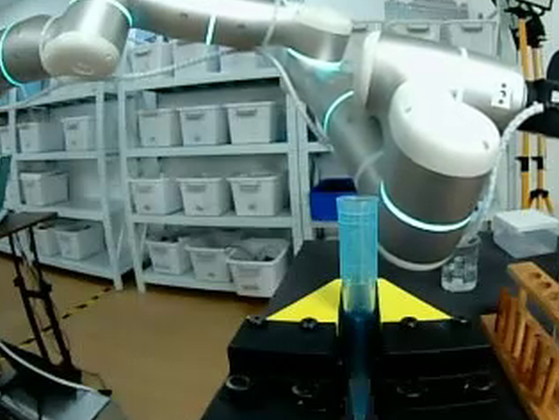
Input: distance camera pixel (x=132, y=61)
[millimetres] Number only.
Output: 2201
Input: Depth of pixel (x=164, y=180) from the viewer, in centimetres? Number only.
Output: 226.6
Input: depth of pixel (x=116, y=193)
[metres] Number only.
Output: 2.788
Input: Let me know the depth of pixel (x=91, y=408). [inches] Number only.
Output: 33.5
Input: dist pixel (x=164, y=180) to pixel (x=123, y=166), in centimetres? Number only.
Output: 34.1
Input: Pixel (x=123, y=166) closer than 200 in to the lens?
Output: yes
